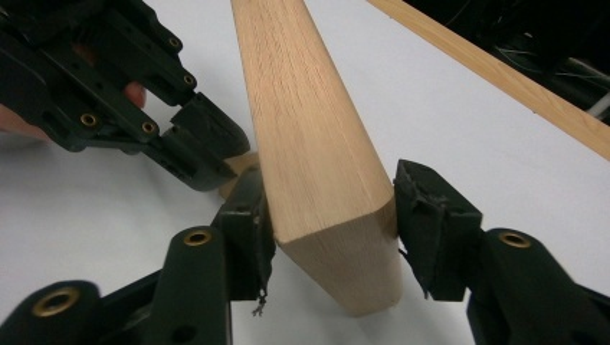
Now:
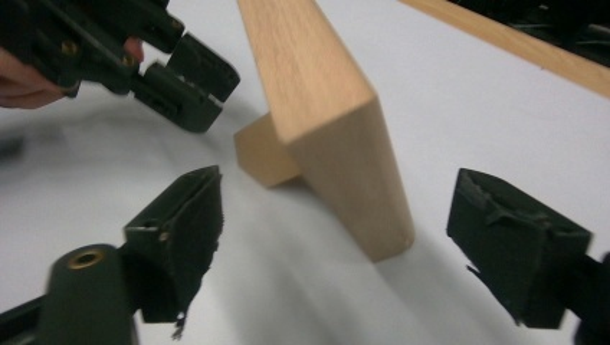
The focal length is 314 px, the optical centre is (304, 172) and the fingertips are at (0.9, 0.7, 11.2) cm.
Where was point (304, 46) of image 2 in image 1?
[311, 112]
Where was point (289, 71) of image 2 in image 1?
[292, 141]
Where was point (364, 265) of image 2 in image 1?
[347, 319]
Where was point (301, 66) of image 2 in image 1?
[306, 139]
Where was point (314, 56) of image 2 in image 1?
[322, 127]
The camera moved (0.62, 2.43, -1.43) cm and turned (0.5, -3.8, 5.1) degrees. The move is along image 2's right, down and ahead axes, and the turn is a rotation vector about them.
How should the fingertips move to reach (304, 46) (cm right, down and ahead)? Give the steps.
Same point in image 1: (311, 112)
Lens distortion: small
Without the rotation = (311, 112) rotated by (-0.5, 3.8, -5.1) degrees = (327, 113)
Disparity in y = 113 - 46 = 67 px
Pixels from centre = 113 - 172 = -59 px
Depth = (focal length × move down - pixels from centre × move ahead) / disparity = (314 × 2.43 - (-59) × (-1.43)) / 67 = (763.02 - 84.37) / 67 = 678.65 / 67 = 10.1 cm
Right of the camera = (x - centre x) × depth / focal length = (304 - 304) × 10.1 / 314 = 0.0 cm
Down from the camera = (y - centre y) × depth / focal length = (46 - 172) × 10.1 / 314 = -4.1 cm
Offset = (right, down, depth) - fingertips = (0.0, -4.1, 10.1) - (0.9, 0.7, 11.2) = (-0.9, -4.8, -1.1) cm
Between the fingers? no
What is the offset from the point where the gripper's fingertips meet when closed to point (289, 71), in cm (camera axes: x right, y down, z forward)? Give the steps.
Same point in image 1: (292, 141)
Lens distortion: small
Without the rotation = (292, 141) rotated by (-0.5, 3.8, -5.1) degrees = (310, 144)
Disparity in y = 144 - 71 = 73 px
Pixels from centre = 144 - 172 = -28 px
Depth = (focal length × move down - pixels from centre × move ahead) / disparity = (314 × 2.43 - (-28) × (-1.43)) / 73 = (763.02 - 40.04) / 73 = 722.98 / 73 = 9.9 cm
Right of the camera = (x - centre x) × depth / focal length = (289 - 304) × 9.9 / 314 = -0.5 cm
Down from the camera = (y - centre y) × depth / focal length = (71 - 172) × 9.9 / 314 = -3.2 cm
Offset = (right, down, depth) - fingertips = (-0.5, -3.2, 9.9) - (0.9, 0.7, 11.2) = (-1.4, -3.9, -1.3) cm
Between the fingers? no
